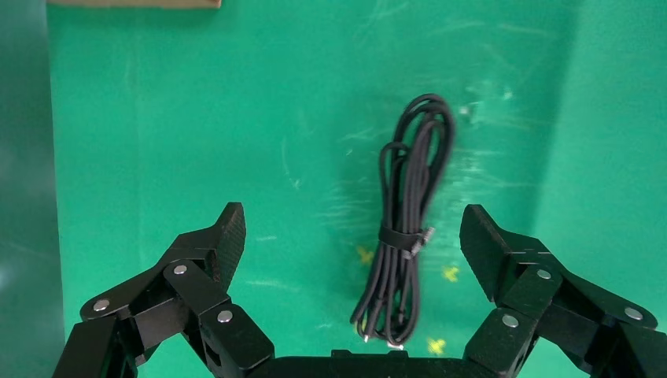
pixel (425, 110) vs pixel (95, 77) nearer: Pixel (425, 110)
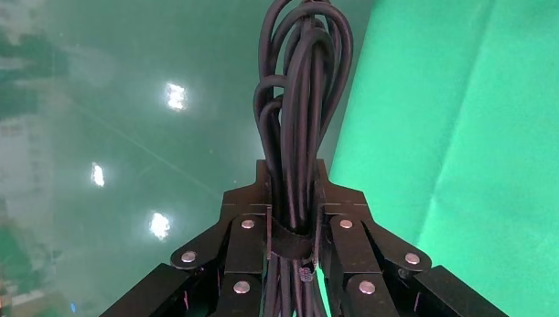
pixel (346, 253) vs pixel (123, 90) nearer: Pixel (346, 253)
